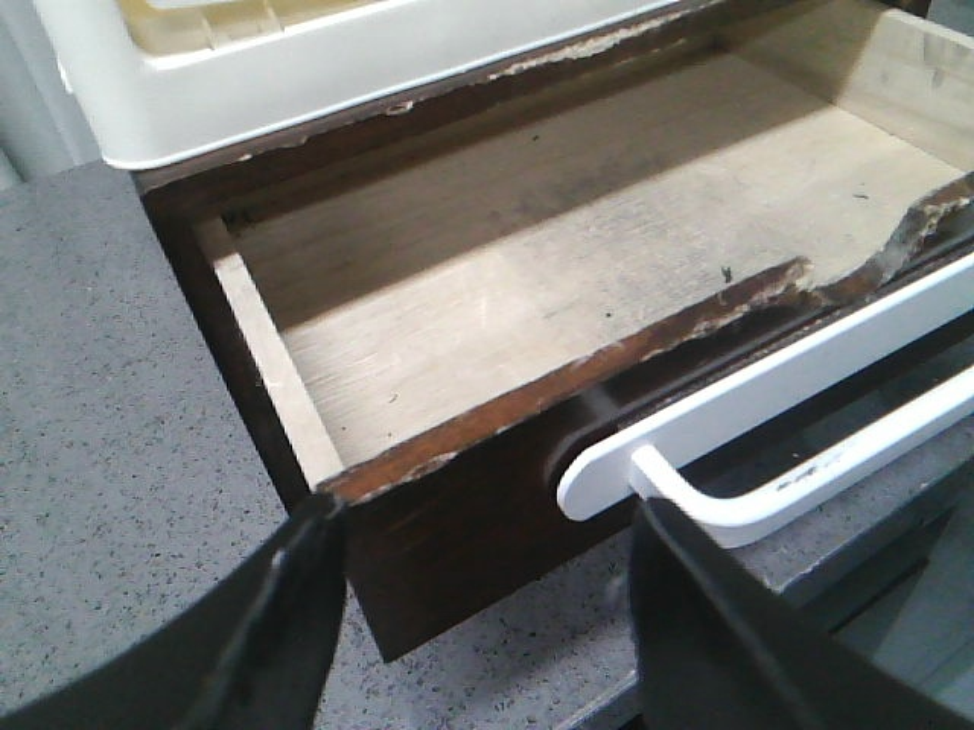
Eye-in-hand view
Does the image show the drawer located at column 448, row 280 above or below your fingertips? above
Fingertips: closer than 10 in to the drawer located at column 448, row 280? yes
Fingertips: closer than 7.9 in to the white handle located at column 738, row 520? yes
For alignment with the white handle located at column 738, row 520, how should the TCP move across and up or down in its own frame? right: 2.4 in; down: 1.3 in
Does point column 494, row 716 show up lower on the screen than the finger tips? yes
